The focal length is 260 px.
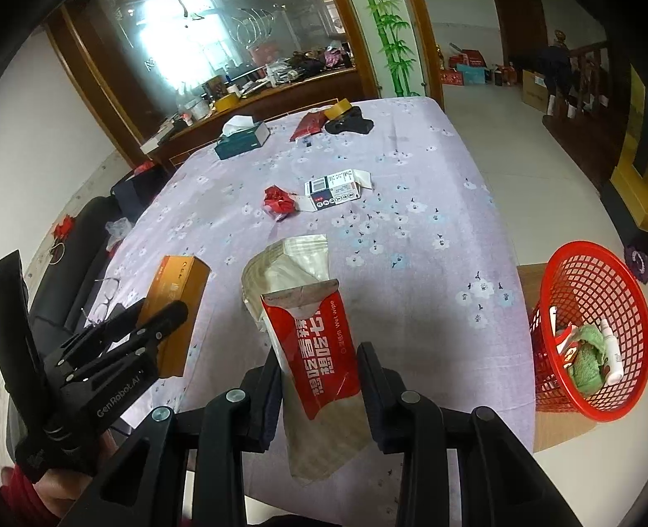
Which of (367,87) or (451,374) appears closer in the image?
(451,374)

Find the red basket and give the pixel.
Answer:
(589, 326)

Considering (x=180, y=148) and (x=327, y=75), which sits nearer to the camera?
(x=327, y=75)

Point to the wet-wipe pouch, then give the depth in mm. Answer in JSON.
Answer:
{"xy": [312, 339], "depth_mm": 107}

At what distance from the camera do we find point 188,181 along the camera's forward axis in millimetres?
672

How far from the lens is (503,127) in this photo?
169.7 cm

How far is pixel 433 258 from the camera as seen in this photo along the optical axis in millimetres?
268

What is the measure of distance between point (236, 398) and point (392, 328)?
0.635 feet

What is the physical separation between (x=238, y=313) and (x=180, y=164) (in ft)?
4.151

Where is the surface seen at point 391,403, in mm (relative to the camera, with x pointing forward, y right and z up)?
(67, 21, -42)

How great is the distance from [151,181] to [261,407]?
1527mm

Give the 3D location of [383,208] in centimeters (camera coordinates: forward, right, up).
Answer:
(34.2, 8.3, 7.8)

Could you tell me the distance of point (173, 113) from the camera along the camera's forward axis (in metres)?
1.082

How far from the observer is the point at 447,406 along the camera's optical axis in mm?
169

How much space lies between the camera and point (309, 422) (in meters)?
0.095

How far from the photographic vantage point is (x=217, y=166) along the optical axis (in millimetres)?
651

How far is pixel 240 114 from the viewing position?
34.41 inches

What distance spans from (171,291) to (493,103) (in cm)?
341.9

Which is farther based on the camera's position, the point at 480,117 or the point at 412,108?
the point at 480,117
